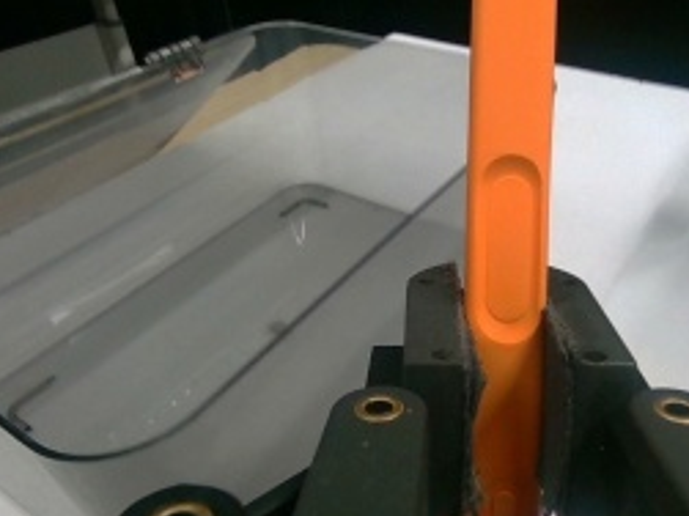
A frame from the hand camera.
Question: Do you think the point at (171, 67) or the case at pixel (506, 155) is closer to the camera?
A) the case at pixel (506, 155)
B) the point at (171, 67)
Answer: A)

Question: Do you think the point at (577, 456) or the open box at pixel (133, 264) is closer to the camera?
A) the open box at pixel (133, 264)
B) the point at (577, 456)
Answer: B)

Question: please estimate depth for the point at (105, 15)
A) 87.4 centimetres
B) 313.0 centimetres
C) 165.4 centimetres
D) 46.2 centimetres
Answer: C)

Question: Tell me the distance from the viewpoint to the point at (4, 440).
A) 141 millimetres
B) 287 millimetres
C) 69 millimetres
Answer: A)

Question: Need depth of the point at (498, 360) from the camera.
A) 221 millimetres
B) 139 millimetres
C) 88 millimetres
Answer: C)

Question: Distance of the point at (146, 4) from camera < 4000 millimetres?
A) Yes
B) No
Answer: A)

